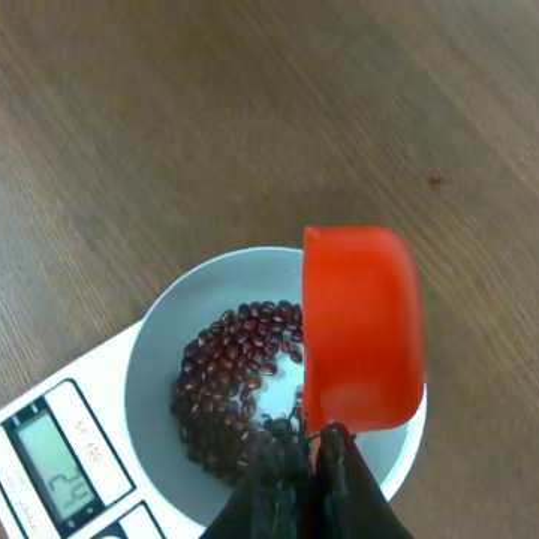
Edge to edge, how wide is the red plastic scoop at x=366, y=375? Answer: Just about 2.9 centimeters.
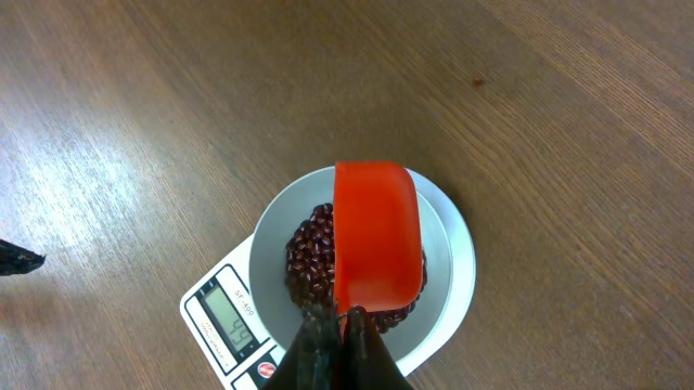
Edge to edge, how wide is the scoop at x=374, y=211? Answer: Just about 2.8 centimeters.
